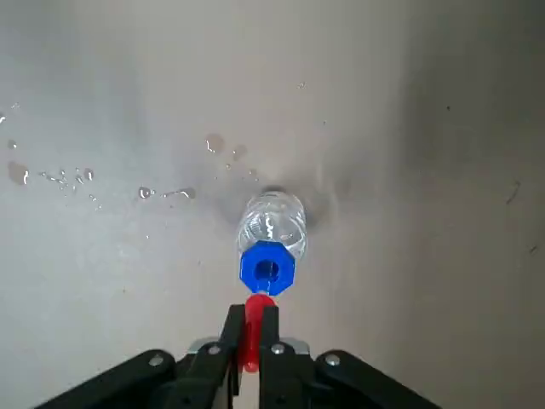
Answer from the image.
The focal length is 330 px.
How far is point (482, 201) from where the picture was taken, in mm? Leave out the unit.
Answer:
292
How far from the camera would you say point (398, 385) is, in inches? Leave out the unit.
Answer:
3.5
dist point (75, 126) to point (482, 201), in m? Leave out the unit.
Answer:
0.372
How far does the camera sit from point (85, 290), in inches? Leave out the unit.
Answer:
13.6
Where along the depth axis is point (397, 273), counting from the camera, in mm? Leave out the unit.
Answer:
316
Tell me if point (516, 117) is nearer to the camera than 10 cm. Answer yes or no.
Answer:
No.
